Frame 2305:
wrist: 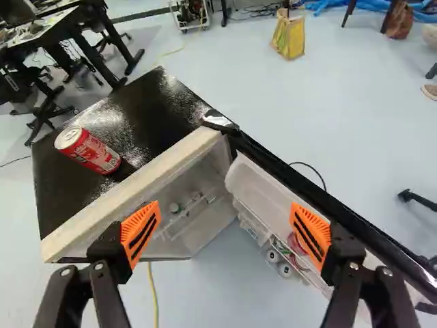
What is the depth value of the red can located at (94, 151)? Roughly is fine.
31 centimetres from the camera.
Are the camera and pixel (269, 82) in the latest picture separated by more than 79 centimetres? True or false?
True.
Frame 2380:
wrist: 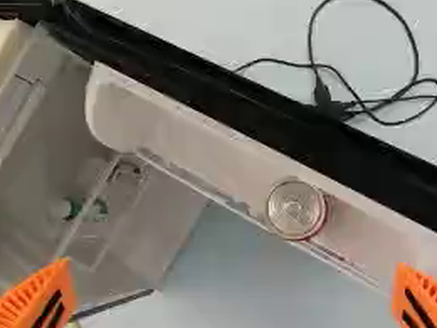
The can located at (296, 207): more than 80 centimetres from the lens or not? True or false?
False.
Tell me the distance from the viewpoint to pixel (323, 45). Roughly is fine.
111 centimetres, roughly.
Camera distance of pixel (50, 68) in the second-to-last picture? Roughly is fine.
Roughly 264 centimetres from the viewpoint.
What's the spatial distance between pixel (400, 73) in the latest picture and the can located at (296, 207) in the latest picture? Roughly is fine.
It's about 85 centimetres.
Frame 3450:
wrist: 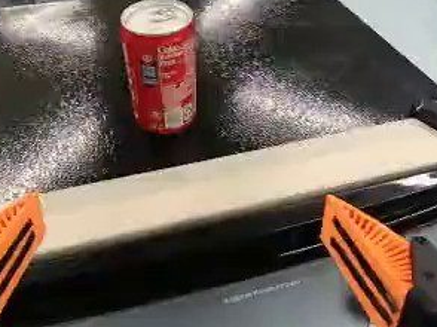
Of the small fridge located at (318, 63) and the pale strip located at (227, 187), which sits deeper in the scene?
I think the small fridge.
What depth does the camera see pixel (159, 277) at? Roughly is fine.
26 centimetres, roughly.
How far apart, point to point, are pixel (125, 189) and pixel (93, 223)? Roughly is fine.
That's roughly 4 centimetres.
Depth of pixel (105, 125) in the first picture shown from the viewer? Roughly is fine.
It's 46 centimetres away.
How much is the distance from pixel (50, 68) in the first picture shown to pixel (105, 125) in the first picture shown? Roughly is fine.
They're about 373 centimetres apart.
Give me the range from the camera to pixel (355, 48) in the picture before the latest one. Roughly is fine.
The depth is 109 centimetres.
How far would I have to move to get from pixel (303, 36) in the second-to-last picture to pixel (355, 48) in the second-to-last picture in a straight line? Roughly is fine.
Looks like 15 centimetres.
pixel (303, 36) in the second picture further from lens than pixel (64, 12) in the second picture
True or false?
True.
